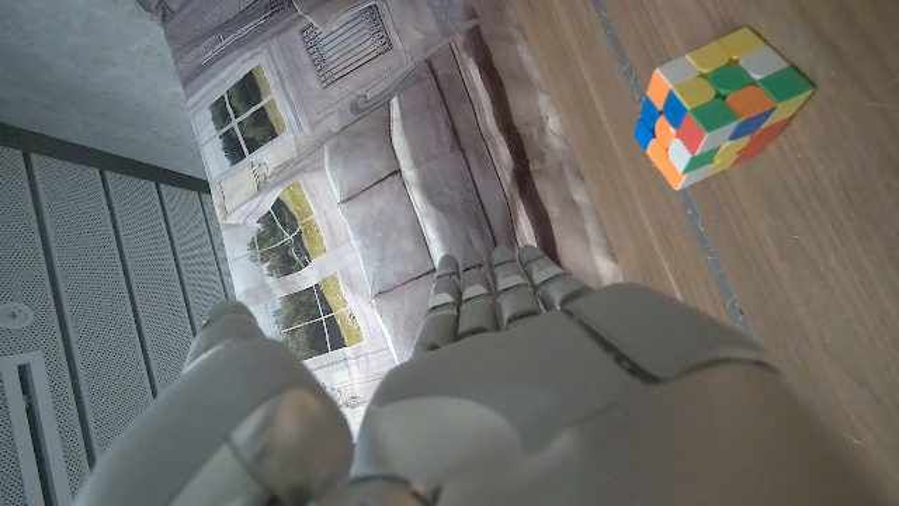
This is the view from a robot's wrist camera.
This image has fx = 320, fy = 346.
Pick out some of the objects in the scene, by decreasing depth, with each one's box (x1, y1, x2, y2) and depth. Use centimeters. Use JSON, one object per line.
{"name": "printed fabric backdrop", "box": [138, 0, 621, 432], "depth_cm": 61.8}
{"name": "colorful rubik's cube", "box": [635, 28, 813, 190], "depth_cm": 17.7}

